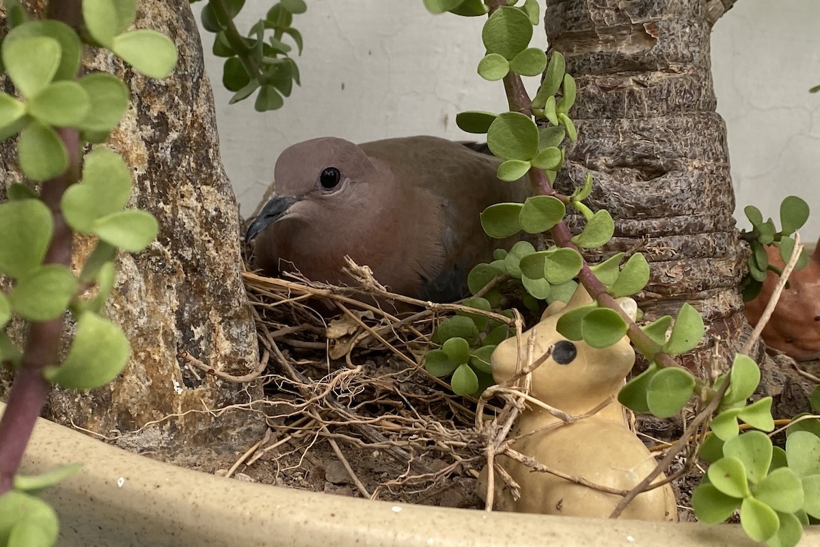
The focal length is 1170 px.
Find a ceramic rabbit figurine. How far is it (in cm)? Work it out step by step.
Pixel: (583, 436)
Endpoints: (548, 308), (602, 517)
Apparent size = √((602 - 548)² + (517 - 308)²) = 216 px
Real size ≈ 8.2 cm
Distance from the camera = focal length × real size / apparent size = 1170 × 8.2 / 216 = 44.4 cm
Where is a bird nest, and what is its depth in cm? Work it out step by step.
Pixel: (363, 395)
Endpoints: (245, 272), (474, 506)
Apparent size = √((474 - 245)² + (506 - 272)²) = 327 px
Real size ≈ 14.8 cm
Distance from the camera = focal length × real size / apparent size = 1170 × 14.8 / 327 = 53.0 cm
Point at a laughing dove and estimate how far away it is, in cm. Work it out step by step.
Pixel: (381, 212)
Endpoints: (255, 217), (521, 200)
Apparent size = √((521 - 255)² + (217 - 200)²) = 267 px
Real size ≈ 14.7 cm
Distance from the camera = focal length × real size / apparent size = 1170 × 14.7 / 267 = 64.4 cm
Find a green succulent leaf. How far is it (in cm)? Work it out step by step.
Pixel: (91, 355)
Endpoints: (61, 386), (119, 327)
Apparent size = √((119 - 61)² + (386 - 327)²) = 83 px
Real size ≈ 2.3 cm
Distance from the camera = focal length × real size / apparent size = 1170 × 2.3 / 83 = 32.4 cm
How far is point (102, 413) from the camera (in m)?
0.472
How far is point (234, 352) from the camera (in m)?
0.508
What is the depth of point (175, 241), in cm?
48.9
